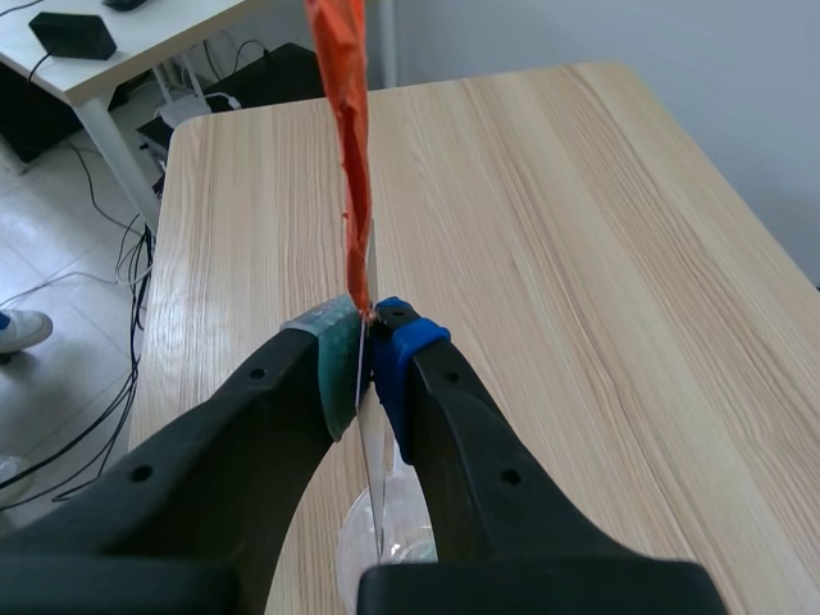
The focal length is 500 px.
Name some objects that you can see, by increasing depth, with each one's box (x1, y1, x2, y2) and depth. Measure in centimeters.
clear plastic cup: [336, 464, 437, 615]; 33.4 cm
black box: [29, 12, 117, 60]; 70.9 cm
black box: [137, 42, 324, 161]; 108.9 cm
white shoe: [0, 455, 33, 506]; 118.8 cm
white shoe: [0, 310, 53, 354]; 135.1 cm

